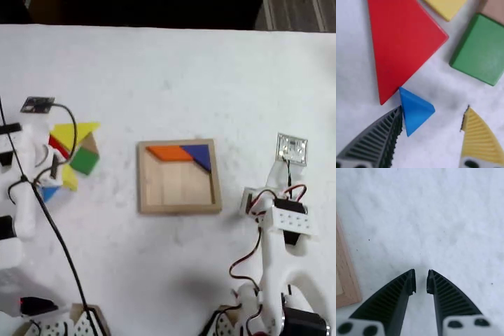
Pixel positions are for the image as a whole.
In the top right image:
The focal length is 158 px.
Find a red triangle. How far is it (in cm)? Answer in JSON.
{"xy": [399, 42], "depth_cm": 10.2}
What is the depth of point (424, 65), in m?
0.117
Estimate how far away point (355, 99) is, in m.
0.128
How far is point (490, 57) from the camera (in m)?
0.103
